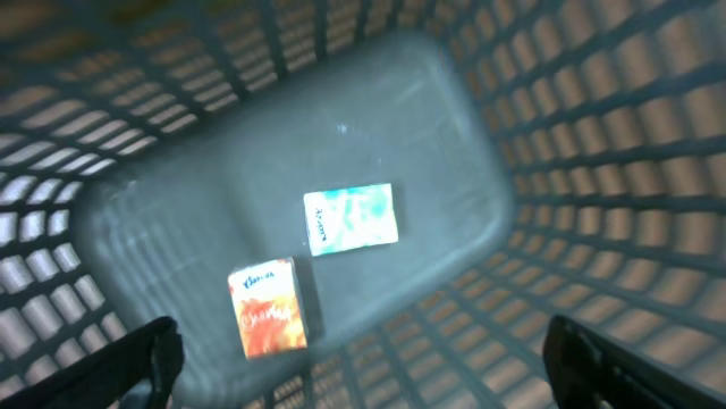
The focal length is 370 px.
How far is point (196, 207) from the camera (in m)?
0.317
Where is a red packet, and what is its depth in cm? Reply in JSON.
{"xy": [263, 289], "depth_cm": 30.3}
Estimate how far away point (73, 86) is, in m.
0.184
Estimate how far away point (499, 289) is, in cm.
29.2
